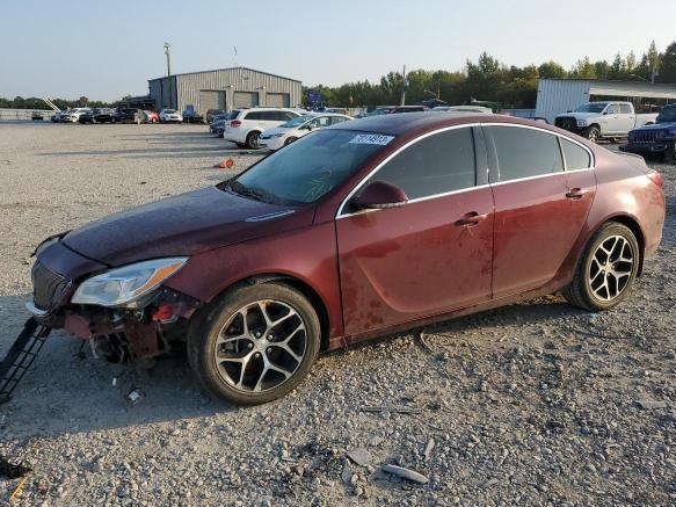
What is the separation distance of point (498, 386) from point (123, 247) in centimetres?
244

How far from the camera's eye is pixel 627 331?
4.44 metres

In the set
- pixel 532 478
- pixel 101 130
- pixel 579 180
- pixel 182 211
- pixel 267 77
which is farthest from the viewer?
pixel 267 77

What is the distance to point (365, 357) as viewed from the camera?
13.4ft

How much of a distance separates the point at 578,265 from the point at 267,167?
2.61 metres

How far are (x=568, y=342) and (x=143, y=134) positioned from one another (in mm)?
37894

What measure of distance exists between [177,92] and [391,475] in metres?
72.6

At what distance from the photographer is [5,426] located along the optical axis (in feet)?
10.7

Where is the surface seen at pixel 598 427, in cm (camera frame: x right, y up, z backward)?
(144, -96, -317)

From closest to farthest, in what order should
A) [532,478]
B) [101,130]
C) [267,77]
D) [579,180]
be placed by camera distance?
1. [532,478]
2. [579,180]
3. [101,130]
4. [267,77]

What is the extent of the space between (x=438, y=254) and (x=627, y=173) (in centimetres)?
220

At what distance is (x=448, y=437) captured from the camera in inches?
122

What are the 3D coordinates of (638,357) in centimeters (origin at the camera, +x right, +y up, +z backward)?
(209, -73, -400)

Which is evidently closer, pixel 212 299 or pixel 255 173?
pixel 212 299

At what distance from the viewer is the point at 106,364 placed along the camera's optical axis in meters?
3.95

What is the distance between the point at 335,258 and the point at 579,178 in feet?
7.48

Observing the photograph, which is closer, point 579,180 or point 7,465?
point 7,465

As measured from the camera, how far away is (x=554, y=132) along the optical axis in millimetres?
4648

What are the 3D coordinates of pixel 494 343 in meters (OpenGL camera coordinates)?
(1.16, -0.67, -4.27)

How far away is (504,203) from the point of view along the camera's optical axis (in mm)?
4122

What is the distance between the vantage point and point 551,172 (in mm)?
4471

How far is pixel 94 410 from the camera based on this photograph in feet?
11.3

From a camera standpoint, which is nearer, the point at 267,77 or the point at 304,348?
the point at 304,348
